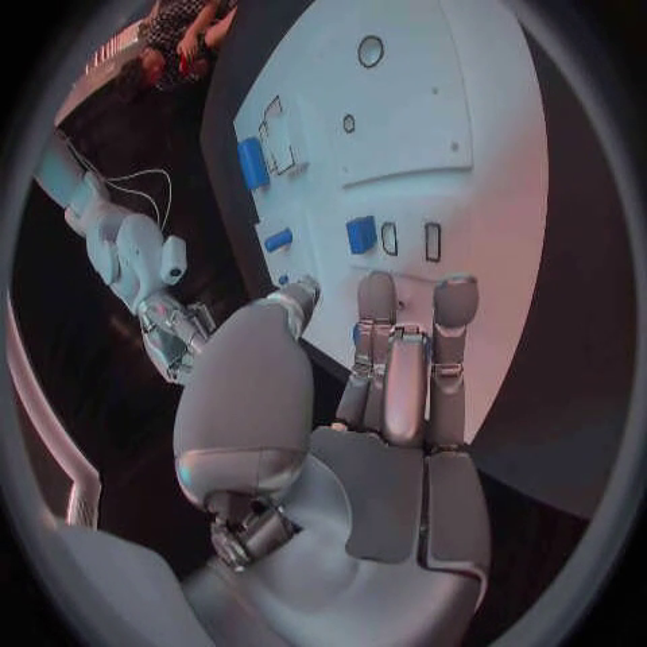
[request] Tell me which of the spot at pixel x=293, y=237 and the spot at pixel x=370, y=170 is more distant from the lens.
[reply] spot at pixel x=293, y=237
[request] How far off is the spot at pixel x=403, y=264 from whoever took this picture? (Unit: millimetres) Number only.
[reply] 144
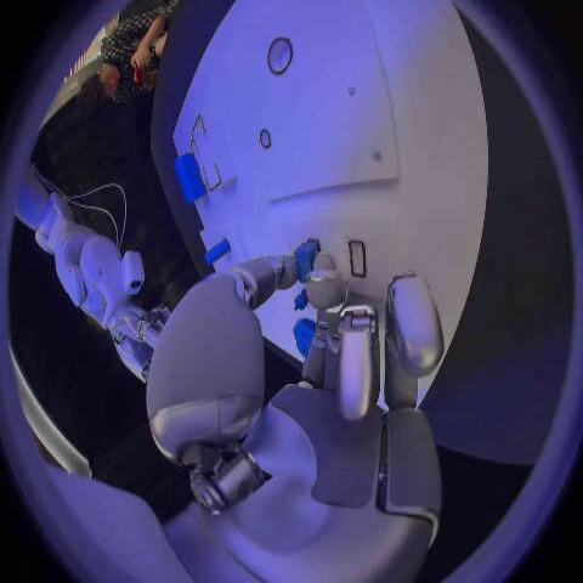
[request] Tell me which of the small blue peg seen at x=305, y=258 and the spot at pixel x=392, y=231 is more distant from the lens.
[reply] small blue peg seen at x=305, y=258
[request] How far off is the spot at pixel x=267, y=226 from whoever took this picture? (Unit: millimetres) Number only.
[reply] 161
